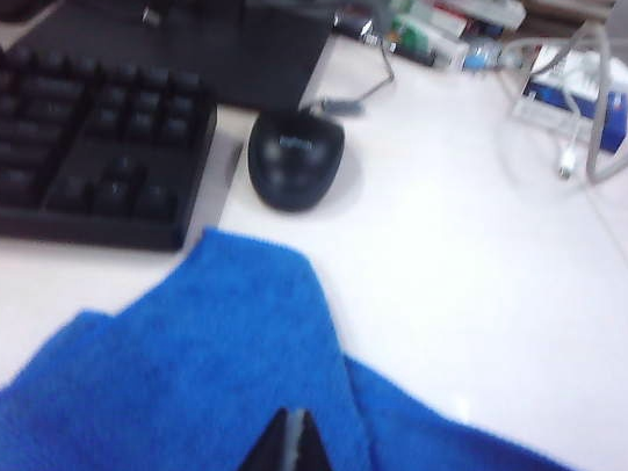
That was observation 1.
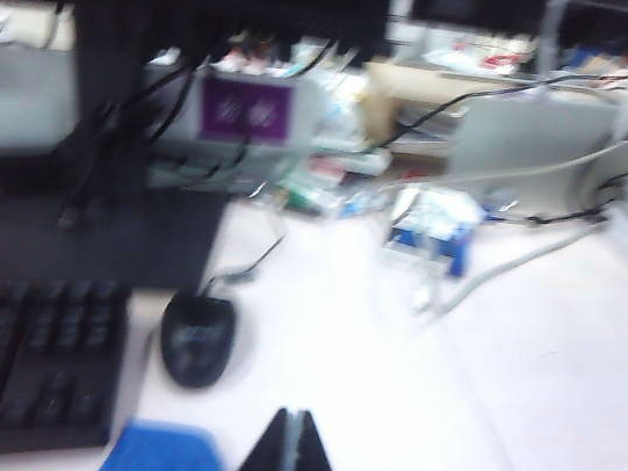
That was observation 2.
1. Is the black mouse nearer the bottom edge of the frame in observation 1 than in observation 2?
no
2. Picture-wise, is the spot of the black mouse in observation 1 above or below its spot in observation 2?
above
